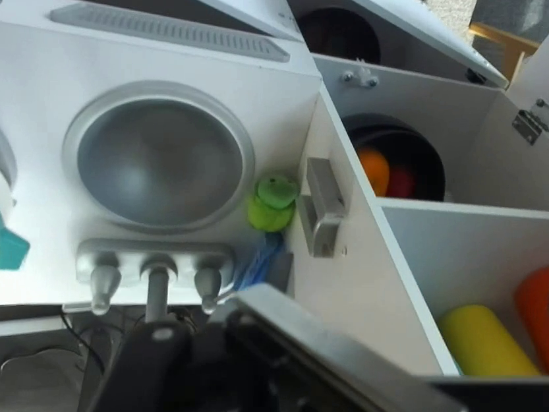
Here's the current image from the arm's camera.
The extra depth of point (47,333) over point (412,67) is 157.4 centimetres.
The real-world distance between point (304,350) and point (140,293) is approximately 46.3 centimetres.
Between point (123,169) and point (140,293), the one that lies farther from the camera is point (140,293).
